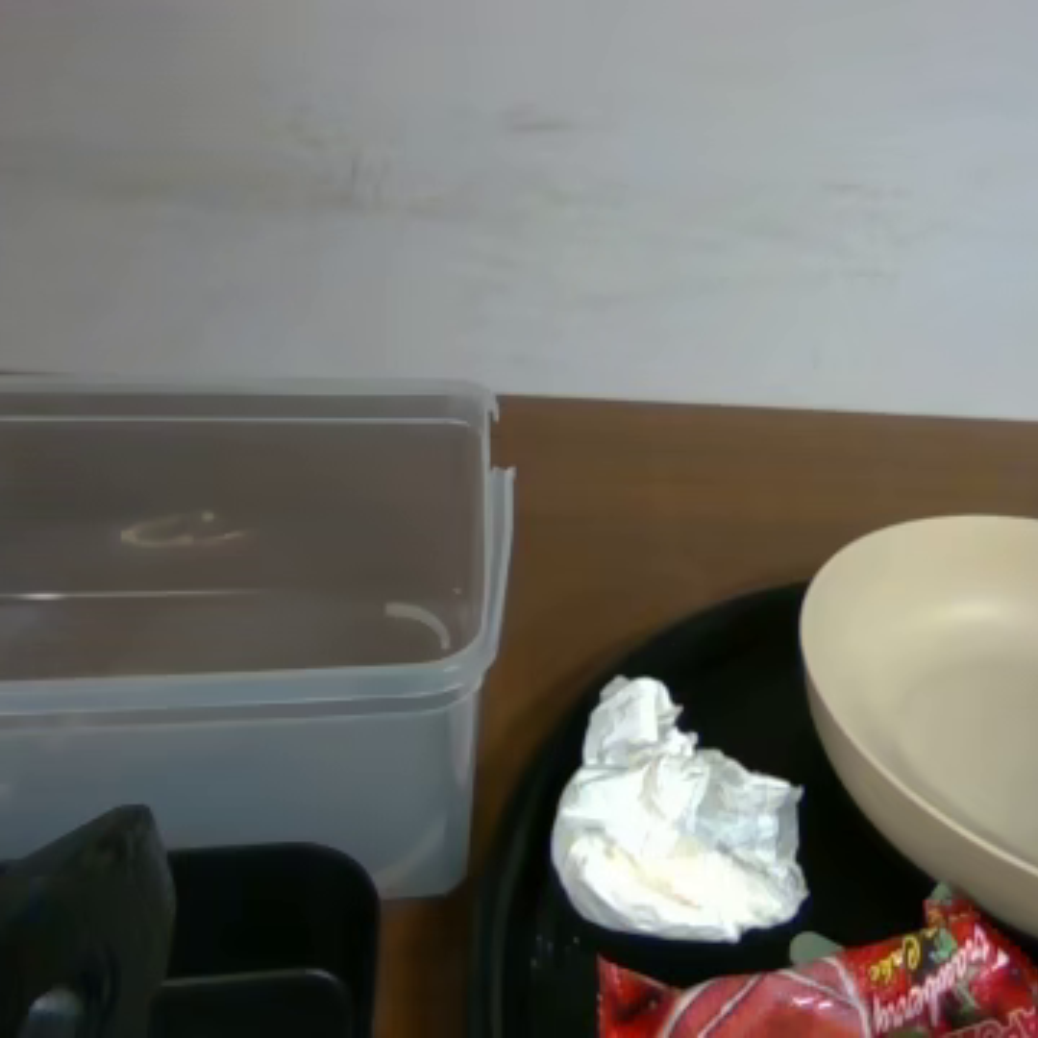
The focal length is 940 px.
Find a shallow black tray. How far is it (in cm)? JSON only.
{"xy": [722, 658], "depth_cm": 38.8}
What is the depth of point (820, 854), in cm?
31.0
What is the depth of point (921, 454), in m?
0.588
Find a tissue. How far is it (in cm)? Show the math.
Pixel: (676, 866)
Edge pixels: (570, 781), (798, 865)
Size in the image = √((798 - 570)² + (865 - 781)²) = 243 px
Physical size ≈ 7.7 cm
Depth = focal length × physical size / size in the image = 940 × 7.7 / 243 = 29.8 cm
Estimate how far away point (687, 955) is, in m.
0.275
